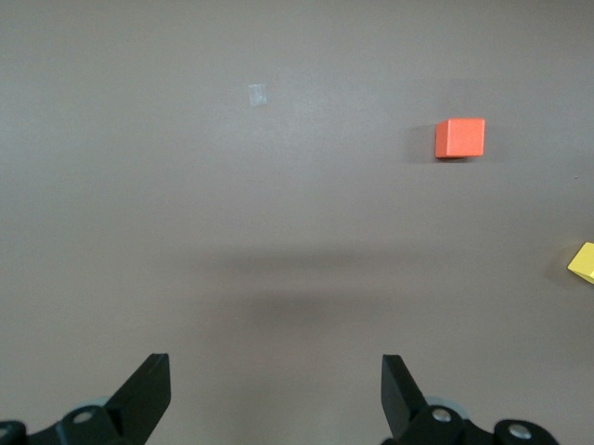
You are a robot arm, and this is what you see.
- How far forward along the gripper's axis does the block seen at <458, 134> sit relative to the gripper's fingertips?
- 32.7 cm
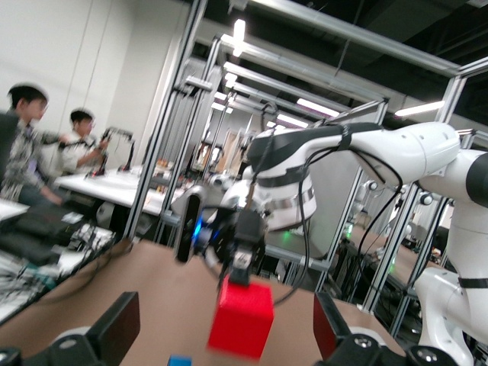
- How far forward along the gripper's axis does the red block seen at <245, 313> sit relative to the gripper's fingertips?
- 18.3 cm
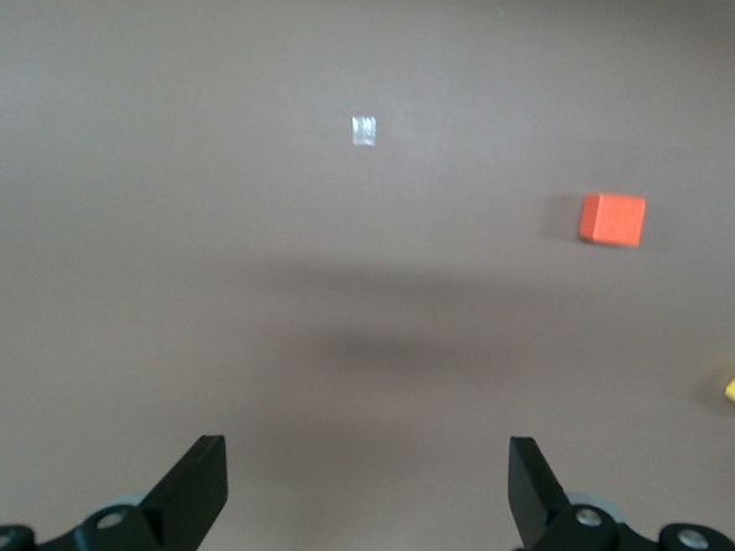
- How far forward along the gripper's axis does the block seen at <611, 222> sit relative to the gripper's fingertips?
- 35.2 cm
